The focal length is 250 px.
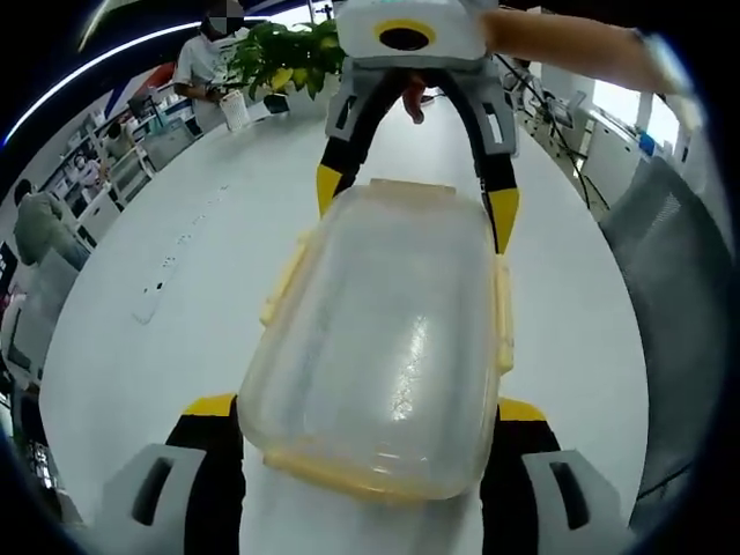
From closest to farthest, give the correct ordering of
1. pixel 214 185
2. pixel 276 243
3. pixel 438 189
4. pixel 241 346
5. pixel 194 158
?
1. pixel 438 189
2. pixel 241 346
3. pixel 276 243
4. pixel 214 185
5. pixel 194 158

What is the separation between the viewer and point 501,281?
10.7cm

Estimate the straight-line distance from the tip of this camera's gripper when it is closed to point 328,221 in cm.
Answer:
9.3

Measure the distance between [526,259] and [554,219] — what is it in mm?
107

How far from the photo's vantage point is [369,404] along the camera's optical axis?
8.1cm

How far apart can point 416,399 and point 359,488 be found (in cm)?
4.0

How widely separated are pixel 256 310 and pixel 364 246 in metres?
0.131

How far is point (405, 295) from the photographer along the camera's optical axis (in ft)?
0.343

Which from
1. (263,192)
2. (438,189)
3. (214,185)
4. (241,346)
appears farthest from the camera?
(214,185)

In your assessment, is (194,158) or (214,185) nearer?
(214,185)

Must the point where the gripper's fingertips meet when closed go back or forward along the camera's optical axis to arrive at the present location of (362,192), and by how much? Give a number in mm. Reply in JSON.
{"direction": "forward", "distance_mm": 28}

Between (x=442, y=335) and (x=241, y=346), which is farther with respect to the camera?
(x=241, y=346)

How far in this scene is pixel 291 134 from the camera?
1.521ft

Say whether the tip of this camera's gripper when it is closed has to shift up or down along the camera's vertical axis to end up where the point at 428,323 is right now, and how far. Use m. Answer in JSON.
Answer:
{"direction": "up", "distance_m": 0.036}

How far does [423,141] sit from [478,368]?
0.409 m

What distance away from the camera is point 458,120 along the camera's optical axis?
446mm

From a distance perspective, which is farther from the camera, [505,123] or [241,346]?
[241,346]

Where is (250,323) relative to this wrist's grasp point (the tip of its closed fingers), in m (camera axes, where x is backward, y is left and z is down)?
(-0.070, 0.097, -0.019)

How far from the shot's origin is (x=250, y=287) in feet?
0.711

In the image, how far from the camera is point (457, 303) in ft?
0.327

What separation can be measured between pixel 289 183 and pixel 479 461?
0.366m

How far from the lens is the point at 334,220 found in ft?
0.458

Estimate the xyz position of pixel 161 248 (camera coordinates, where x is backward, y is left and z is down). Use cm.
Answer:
(-28.6, 32.6, -6.3)

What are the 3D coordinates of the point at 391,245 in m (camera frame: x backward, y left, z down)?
(-0.121, -0.013, -0.021)

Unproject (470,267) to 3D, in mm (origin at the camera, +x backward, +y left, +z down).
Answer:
(-110, -50, -9)

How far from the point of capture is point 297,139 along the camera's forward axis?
436 millimetres

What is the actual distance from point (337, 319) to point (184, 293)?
23.0cm
